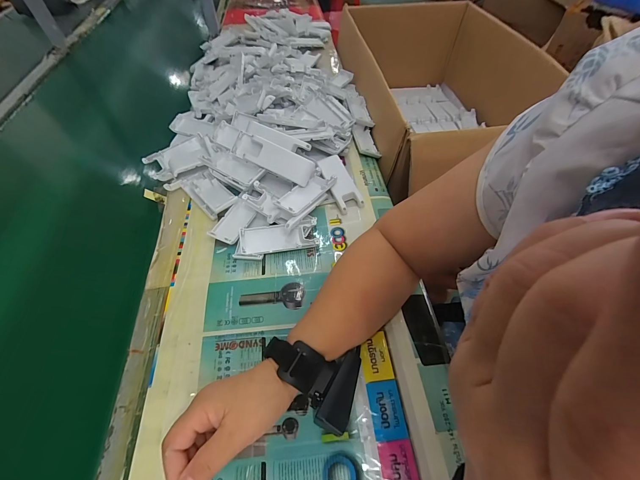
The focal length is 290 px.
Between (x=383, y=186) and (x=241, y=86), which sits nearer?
(x=383, y=186)

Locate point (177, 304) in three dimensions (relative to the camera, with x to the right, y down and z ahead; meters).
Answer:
(-0.174, 0.079, 0.356)

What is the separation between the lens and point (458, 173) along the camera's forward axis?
0.877ft

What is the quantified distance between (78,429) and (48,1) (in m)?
1.361

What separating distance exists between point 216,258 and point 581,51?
2.270m

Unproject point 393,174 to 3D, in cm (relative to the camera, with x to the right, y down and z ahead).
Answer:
(12.4, -11.1, 49.5)

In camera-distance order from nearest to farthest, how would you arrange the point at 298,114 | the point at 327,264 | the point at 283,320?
the point at 283,320 < the point at 327,264 < the point at 298,114

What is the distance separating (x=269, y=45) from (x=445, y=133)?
563 mm

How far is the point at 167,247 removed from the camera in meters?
0.415

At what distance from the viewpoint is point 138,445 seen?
10.87 inches

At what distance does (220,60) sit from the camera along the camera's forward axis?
27.56 inches

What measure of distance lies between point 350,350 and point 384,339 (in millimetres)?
53

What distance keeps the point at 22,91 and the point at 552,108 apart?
1018 mm

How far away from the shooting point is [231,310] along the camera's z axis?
0.353 meters

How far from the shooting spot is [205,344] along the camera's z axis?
0.333 metres

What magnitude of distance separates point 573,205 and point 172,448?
0.321 m

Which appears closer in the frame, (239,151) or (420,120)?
(239,151)

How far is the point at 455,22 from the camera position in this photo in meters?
0.805

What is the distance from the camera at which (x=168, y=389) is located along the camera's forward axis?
304 millimetres

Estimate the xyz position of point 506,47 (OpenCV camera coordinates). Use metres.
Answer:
(0.565, -0.584, 0.889)

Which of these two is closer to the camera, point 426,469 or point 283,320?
point 426,469

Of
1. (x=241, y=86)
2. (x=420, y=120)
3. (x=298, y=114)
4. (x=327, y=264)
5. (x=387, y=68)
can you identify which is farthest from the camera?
(x=387, y=68)

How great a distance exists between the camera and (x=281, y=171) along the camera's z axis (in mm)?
430
